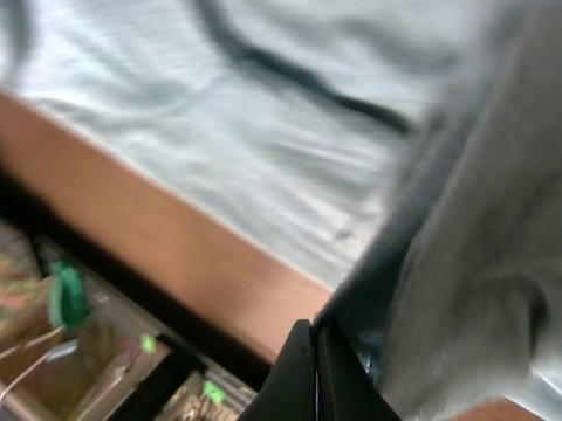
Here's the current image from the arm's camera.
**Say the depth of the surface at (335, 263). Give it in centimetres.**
Roughly 17.5 centimetres from the viewpoint.

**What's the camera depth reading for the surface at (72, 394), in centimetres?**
About 130.7 centimetres from the camera.

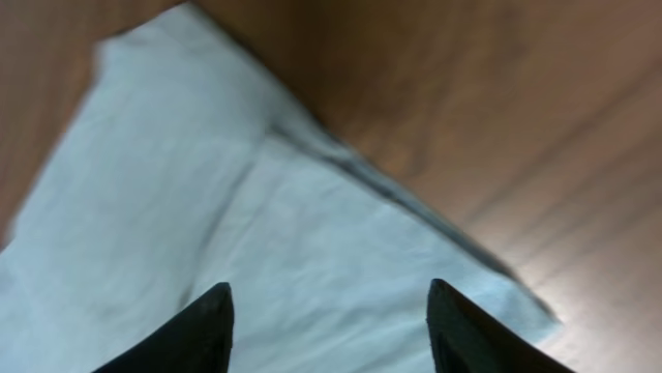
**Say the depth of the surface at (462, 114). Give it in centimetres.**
Roughly 17.1 centimetres from the viewpoint.

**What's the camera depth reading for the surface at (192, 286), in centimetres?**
About 22.4 centimetres from the camera.

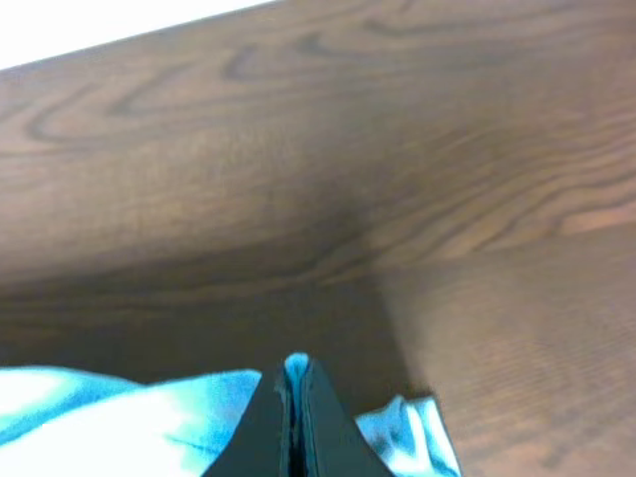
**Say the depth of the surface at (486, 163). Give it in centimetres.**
Roughly 42.3 centimetres from the viewpoint.

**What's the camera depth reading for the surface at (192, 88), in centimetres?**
About 47.6 centimetres from the camera.

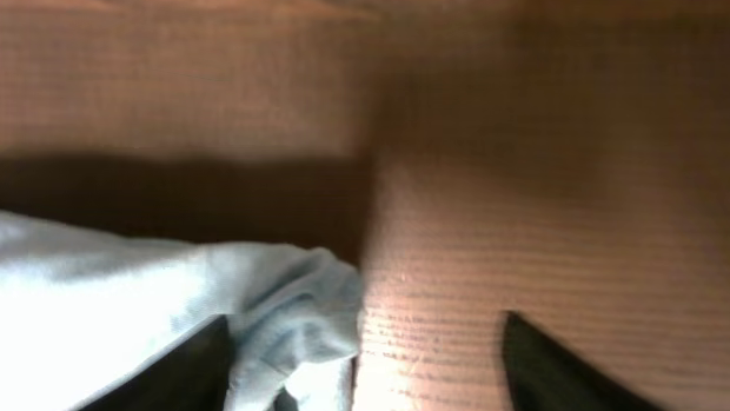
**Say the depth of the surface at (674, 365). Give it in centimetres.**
Roughly 15.7 centimetres from the viewpoint.

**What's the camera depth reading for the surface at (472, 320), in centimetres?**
About 15.9 centimetres from the camera.

